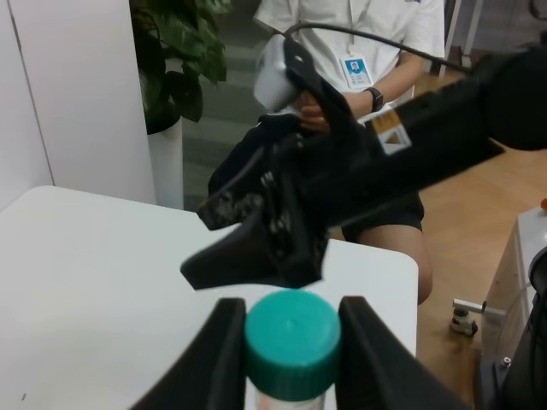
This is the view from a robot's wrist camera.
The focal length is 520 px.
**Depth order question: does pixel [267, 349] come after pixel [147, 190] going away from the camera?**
no

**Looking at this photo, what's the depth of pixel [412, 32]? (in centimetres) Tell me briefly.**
Roughly 115.1 centimetres.

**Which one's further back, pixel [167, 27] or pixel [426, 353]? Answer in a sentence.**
Pixel [426, 353] is more distant.

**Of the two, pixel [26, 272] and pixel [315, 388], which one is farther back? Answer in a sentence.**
That's pixel [26, 272].

